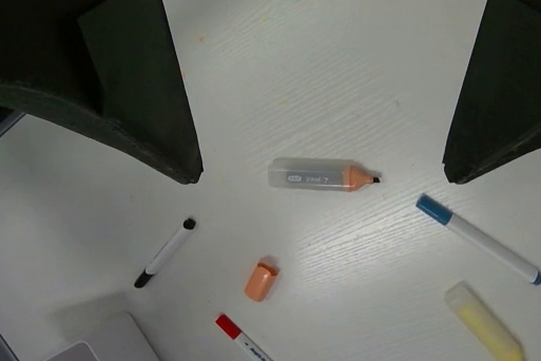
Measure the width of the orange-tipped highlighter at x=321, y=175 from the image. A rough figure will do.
3 cm
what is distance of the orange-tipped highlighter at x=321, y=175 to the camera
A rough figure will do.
37 cm
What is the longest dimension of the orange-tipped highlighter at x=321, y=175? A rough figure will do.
10 cm
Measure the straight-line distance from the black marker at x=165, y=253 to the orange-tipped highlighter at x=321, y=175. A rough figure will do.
21 cm
